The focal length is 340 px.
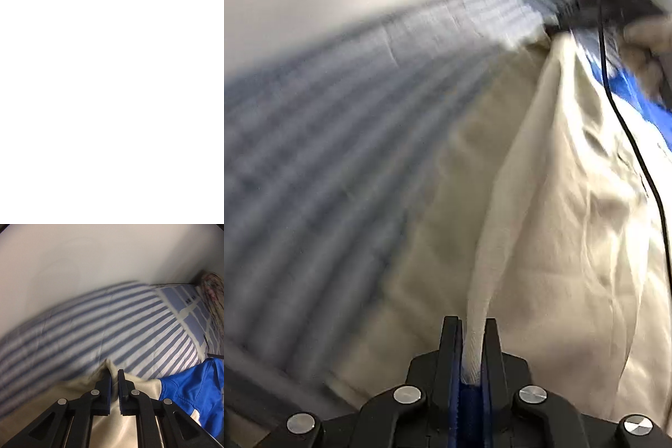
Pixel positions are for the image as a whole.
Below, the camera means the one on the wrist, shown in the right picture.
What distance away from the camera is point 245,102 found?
0.18m

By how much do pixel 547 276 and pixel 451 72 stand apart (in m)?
0.23

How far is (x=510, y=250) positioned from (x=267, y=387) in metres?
0.15

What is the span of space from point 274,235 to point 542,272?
0.15m

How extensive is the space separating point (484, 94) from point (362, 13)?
6.13 inches

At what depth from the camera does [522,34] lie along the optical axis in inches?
19.17

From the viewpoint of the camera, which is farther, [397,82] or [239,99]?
[397,82]

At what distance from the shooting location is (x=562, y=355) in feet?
0.56

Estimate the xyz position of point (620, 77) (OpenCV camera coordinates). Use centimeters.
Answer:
(35.0, -30.8, 59.3)

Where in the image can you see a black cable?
(665, 238)

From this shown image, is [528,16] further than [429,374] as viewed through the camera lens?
Yes

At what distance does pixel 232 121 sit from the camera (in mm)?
174

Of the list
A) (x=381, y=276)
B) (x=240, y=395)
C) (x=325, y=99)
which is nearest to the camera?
(x=240, y=395)

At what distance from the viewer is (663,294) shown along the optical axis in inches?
10.65

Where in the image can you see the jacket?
[577,235]

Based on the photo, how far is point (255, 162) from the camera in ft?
0.57

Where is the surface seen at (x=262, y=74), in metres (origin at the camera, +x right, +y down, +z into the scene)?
(-0.141, -0.114, 0.213)

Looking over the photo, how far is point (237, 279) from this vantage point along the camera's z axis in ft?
0.46

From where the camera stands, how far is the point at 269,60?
0.720 feet
